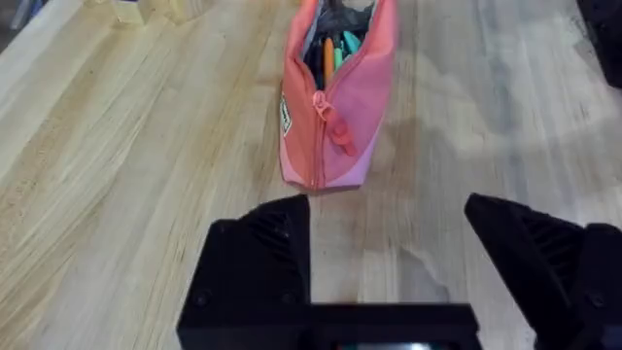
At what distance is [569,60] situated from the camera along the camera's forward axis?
463 millimetres

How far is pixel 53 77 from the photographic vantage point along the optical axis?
1.215 ft

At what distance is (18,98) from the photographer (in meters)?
0.353

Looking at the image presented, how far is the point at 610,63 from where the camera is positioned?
45.5 cm

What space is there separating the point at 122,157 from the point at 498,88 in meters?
0.420

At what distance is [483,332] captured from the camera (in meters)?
0.281

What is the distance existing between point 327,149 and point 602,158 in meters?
0.320

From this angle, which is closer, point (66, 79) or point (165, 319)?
point (165, 319)

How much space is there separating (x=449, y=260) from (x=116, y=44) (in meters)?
0.418

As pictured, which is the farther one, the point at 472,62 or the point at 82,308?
the point at 472,62

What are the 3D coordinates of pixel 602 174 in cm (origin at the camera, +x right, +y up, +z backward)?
(31.0, 0.4, -37.3)

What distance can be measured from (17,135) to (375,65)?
33.6 cm

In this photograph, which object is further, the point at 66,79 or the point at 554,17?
the point at 554,17

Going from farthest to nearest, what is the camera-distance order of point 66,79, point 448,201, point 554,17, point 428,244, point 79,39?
point 554,17 > point 79,39 > point 66,79 > point 448,201 > point 428,244

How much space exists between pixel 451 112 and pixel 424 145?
0.205 feet

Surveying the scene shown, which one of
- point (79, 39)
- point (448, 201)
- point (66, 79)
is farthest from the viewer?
point (79, 39)

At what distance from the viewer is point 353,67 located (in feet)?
0.942

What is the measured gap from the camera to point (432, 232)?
32.0 centimetres

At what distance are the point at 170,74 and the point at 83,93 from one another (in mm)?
88

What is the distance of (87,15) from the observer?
423 millimetres

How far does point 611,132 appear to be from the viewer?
1.327ft

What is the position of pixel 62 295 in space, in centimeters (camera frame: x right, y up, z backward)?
(-18.5, -8.8, -26.6)

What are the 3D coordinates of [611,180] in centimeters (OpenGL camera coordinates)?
(31.8, -0.2, -37.0)
